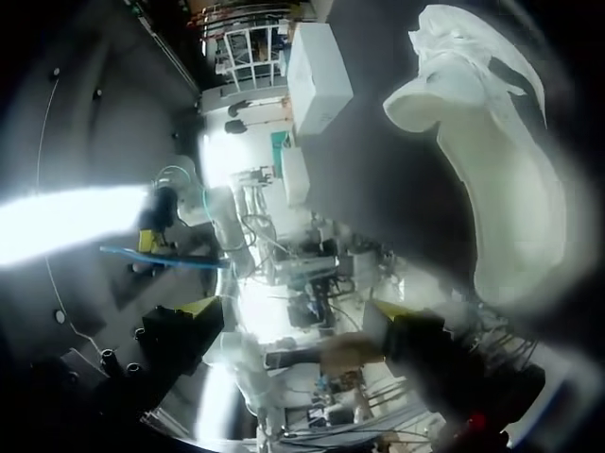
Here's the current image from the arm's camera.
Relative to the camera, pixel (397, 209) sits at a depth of 14in.
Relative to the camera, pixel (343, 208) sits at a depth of 28in.
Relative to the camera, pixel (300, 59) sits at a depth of 17in.
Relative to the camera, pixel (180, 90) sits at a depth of 119in.
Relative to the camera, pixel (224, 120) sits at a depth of 166in.
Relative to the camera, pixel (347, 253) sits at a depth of 82in.
